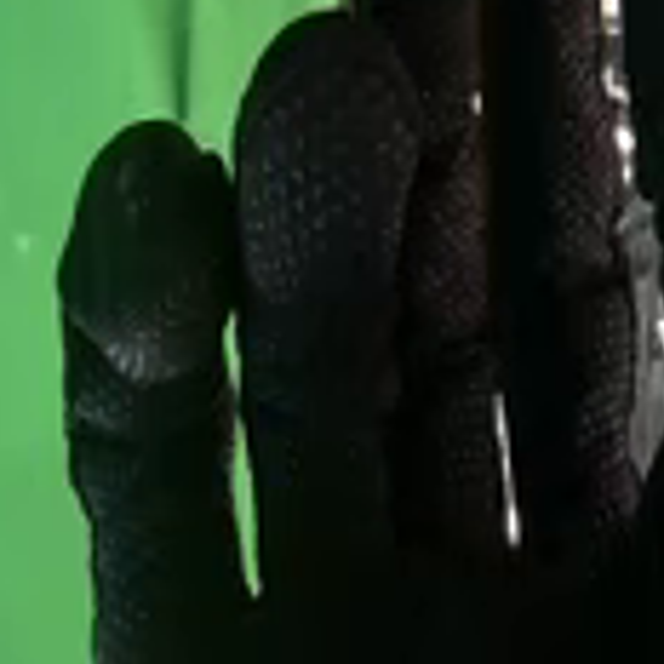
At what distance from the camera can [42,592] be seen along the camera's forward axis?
50.68 inches

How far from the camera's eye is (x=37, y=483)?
1233 millimetres

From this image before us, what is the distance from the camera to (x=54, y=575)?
129.0 cm

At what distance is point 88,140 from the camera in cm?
114.8

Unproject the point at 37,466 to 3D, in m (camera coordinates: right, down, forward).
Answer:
(-0.517, 0.129, 1.226)

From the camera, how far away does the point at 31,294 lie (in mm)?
1156

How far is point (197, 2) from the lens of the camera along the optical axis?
1209mm

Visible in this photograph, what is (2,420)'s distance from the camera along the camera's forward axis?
3.863 ft

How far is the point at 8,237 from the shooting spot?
1.117m

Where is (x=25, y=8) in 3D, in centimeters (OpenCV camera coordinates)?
(-48.4, -29.2, 105.7)

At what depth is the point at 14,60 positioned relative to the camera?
3.491ft

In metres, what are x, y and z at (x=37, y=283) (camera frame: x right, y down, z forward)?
(-0.497, -0.050, 1.158)
